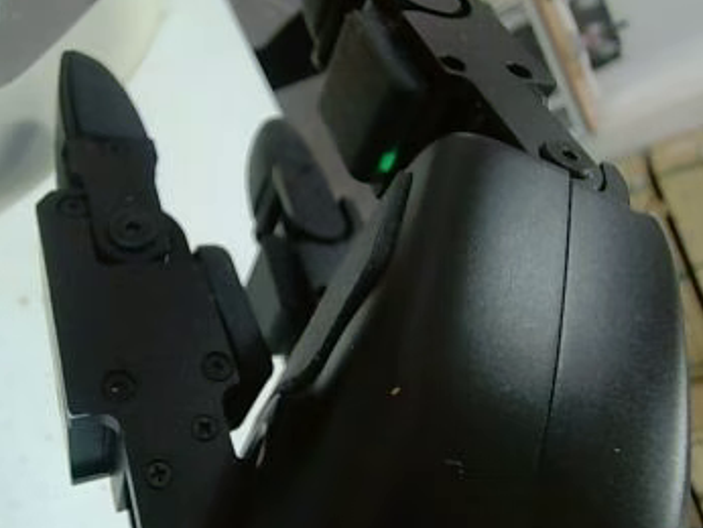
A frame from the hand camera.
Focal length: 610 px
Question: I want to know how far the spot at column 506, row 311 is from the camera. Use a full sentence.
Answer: The z-distance from the camera to the spot at column 506, row 311 is 2.8 in.

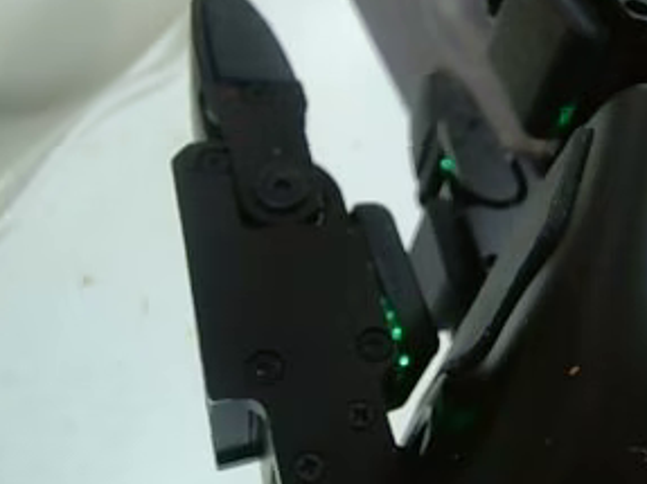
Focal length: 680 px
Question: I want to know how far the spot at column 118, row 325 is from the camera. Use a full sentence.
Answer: The z-distance from the camera to the spot at column 118, row 325 is 11.7 in.

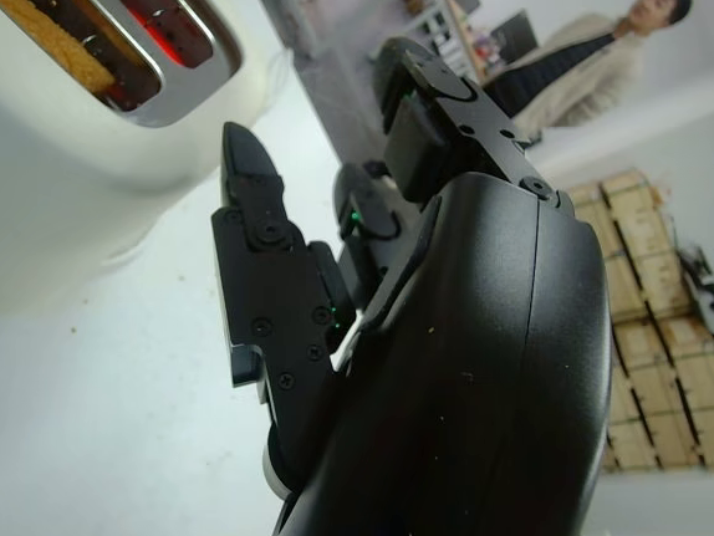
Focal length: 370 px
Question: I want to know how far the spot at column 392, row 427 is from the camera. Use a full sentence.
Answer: The z-distance from the camera to the spot at column 392, row 427 is 2.2 in.

